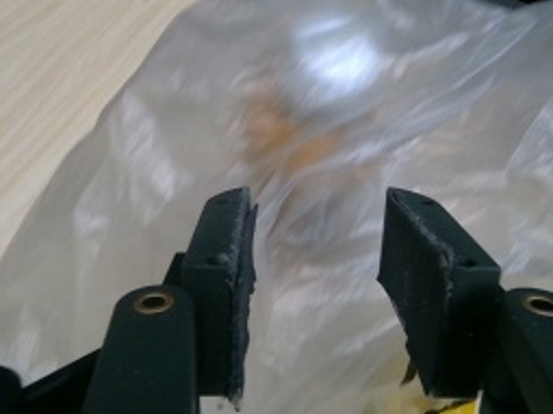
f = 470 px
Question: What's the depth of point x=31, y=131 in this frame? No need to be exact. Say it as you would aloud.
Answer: Three hundred nineteen millimetres.

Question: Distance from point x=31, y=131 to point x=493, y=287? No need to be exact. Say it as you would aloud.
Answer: Three hundred twenty-four millimetres.

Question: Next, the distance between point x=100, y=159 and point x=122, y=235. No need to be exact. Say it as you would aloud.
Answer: Fifty-six millimetres.

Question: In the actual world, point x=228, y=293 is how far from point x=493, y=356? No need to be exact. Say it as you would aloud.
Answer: Forty-three millimetres.

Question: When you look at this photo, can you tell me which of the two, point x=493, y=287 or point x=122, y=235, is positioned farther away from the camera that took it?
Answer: Point x=122, y=235.

